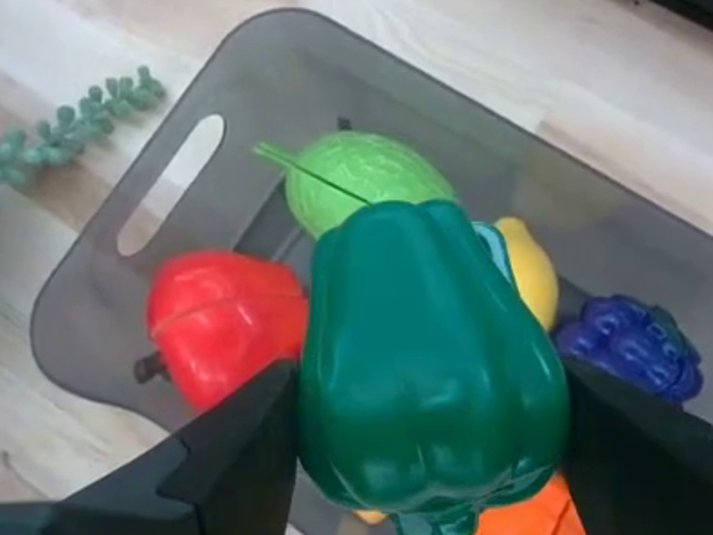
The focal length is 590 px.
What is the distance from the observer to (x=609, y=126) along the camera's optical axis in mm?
250

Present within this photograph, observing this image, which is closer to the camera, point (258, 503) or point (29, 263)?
point (258, 503)

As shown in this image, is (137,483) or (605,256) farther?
(605,256)

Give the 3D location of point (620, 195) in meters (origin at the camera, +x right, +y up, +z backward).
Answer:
(0.111, 0.030, -0.244)

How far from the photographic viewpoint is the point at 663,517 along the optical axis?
0.069m

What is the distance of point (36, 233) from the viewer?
0.273 metres

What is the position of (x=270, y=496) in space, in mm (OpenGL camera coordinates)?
(-12, -32, -82)

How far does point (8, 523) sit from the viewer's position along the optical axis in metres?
0.035

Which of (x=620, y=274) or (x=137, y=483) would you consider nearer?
(x=137, y=483)

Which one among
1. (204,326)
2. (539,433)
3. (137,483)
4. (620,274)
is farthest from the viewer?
(620,274)

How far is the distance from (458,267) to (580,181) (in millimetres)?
175

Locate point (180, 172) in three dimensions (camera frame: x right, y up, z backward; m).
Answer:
(-0.080, 0.043, -0.269)

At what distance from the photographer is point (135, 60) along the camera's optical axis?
0.284 meters

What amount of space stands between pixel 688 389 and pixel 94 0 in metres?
0.310

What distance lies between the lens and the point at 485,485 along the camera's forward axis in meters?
0.082

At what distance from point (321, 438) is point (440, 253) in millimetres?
35

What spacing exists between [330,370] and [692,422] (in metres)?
0.050

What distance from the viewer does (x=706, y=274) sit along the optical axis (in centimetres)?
18.4

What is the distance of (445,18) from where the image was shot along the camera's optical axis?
0.881 feet

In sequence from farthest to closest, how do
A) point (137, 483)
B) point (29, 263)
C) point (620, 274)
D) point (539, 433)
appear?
point (29, 263), point (620, 274), point (539, 433), point (137, 483)

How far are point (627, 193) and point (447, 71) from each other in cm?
9.5

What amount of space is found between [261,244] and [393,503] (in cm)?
18.5

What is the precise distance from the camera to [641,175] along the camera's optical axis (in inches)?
9.62
